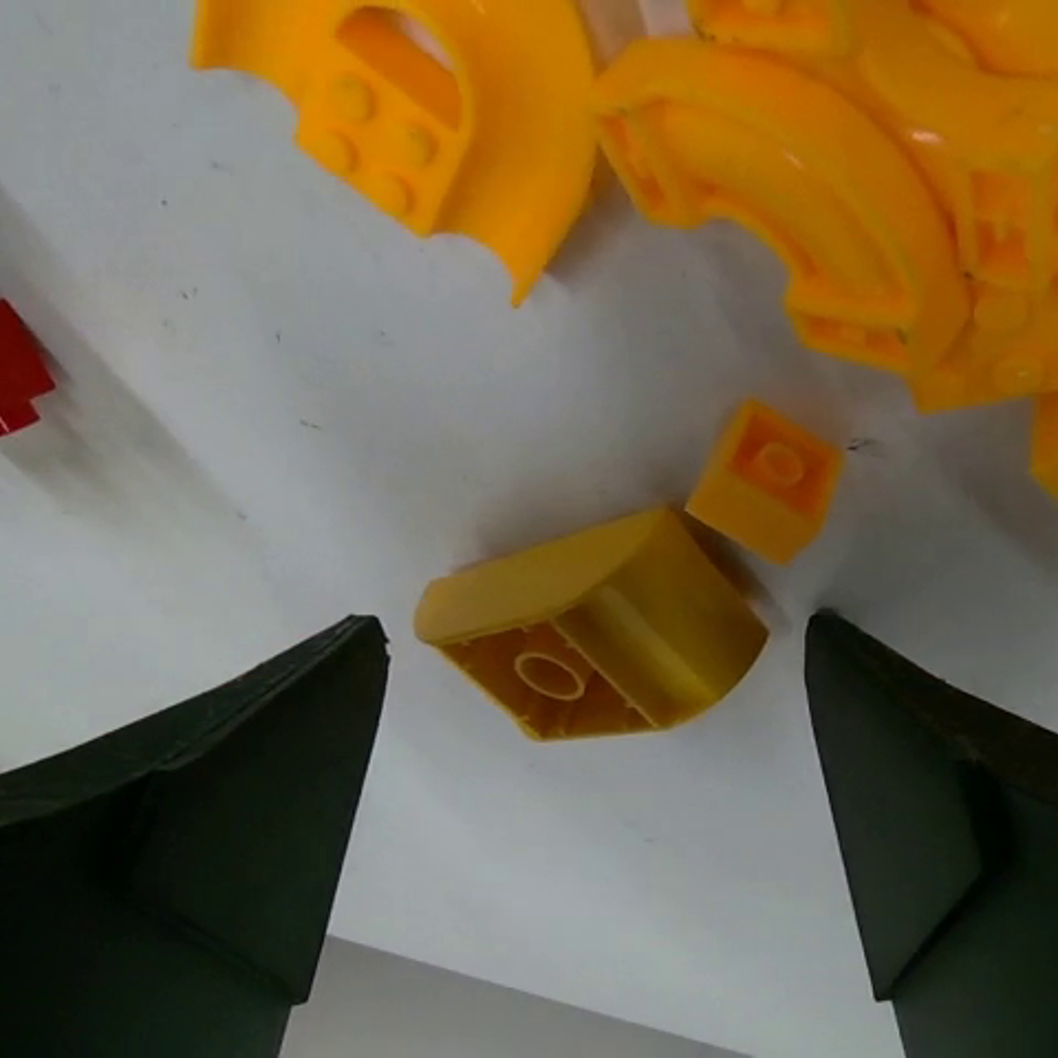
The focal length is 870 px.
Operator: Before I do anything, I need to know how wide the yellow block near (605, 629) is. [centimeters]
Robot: Around 3.5 cm, I'd say.
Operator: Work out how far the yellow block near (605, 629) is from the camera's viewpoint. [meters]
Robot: The yellow block near (605, 629) sits about 0.135 m away.
